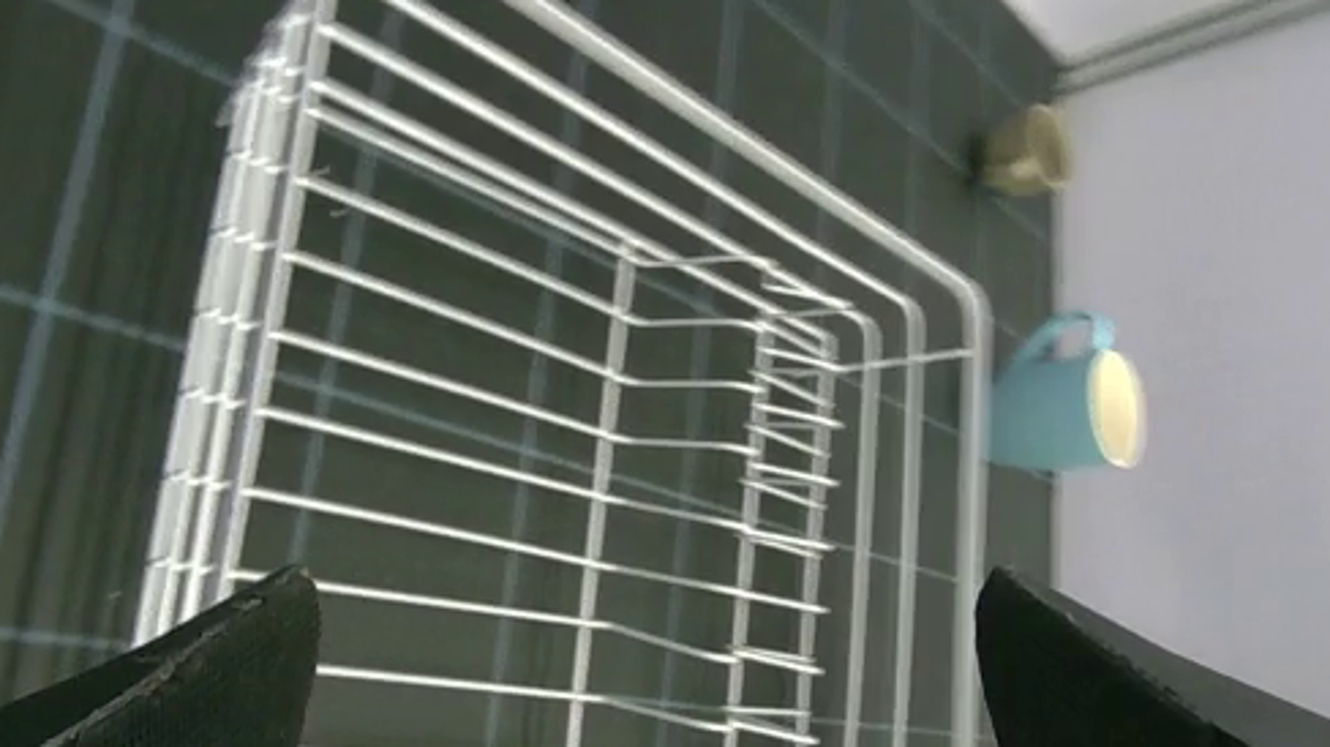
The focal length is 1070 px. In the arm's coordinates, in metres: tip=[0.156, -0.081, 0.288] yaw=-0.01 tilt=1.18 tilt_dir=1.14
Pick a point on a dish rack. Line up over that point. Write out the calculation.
Dish rack: pixel (554, 363)
Where the gripper would land: (44, 600)
Gap right in the image ~ 0.214 m
Gap up in the image ~ 0.113 m
Image right, in the arm's axes = (cos(yaw), sin(yaw)) = (cos(-0.01), sin(-0.01)) = (1.000, -0.010)
Image up, in the arm's axes = (-sin(yaw), cos(yaw)) = (0.010, 1.000)
Move = gap right * image right + gap up * image up = 0.214 * (1.000, -0.010) + 0.113 * (0.010, 1.000) = (0.215, 0.111) m
Goal = tip + move = (0.156, -0.081) + (0.215, 0.111) = (0.371, 0.030) m
Length of the move = sqrt(0.215**2 + 0.111**2) = 0.242 m
Lined up to begin with (within 0.02 m)? 0.242 >= 0.02, so no
